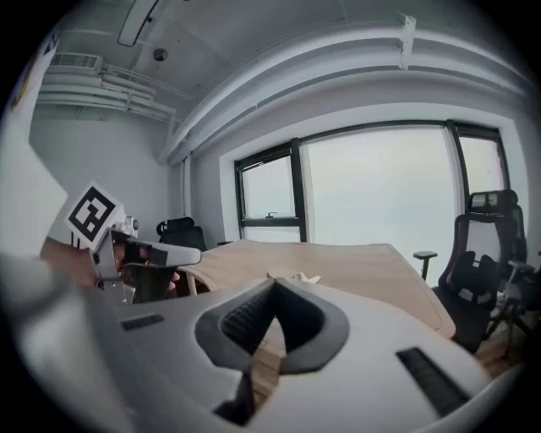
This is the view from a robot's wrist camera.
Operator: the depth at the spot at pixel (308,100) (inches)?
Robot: 35 in.
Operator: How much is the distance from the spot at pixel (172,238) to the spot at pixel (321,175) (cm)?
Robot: 180 cm.
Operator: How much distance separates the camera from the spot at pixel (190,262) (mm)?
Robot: 153 mm.
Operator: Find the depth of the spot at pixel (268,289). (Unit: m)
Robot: 0.09 m.
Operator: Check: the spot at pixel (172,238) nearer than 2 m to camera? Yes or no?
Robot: Yes.
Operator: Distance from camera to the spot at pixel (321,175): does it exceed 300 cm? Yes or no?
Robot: No.
